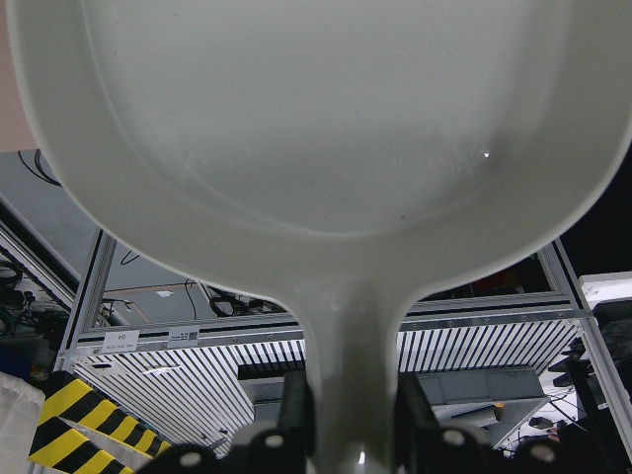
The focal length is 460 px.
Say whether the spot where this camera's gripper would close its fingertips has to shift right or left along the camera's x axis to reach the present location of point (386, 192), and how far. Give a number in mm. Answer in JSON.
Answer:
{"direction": "right", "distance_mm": 20}

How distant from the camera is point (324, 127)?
21.2cm

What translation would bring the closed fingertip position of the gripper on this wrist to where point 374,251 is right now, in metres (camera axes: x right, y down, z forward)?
(0.012, -0.052, 0.034)

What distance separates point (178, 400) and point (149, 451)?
0.808 feet

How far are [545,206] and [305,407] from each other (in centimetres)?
11.5

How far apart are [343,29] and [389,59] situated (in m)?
0.025

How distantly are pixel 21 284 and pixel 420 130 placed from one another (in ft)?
7.374

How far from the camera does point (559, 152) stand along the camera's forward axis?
18.5 cm

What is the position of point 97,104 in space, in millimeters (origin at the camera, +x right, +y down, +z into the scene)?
(-91, -55, 190)

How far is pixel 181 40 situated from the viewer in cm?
20.4

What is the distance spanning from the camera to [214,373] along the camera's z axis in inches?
44.75

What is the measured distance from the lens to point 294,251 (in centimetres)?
19.6

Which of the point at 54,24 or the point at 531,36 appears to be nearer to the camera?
the point at 54,24

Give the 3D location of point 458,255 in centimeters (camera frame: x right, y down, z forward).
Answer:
(5.4, 0.7, 17.7)

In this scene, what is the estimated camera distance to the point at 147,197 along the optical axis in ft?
0.628

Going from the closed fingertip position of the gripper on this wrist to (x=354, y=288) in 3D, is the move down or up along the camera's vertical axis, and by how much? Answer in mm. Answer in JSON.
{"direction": "up", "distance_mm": 39}

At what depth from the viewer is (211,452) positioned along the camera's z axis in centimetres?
10.8

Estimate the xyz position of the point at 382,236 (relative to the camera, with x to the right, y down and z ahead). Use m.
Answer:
(0.029, 0.000, 0.206)

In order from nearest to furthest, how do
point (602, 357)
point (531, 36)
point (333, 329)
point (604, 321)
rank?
point (333, 329) → point (531, 36) → point (602, 357) → point (604, 321)

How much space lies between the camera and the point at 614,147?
164 mm

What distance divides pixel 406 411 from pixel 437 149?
0.123 meters

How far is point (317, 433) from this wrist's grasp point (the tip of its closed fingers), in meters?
0.026

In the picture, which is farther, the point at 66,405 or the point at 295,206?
the point at 66,405

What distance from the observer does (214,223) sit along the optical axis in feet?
0.661

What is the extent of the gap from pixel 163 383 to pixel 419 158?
1134mm

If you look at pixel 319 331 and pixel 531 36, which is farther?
pixel 531 36

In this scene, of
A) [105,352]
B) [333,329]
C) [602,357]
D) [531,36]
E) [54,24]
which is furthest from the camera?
[105,352]
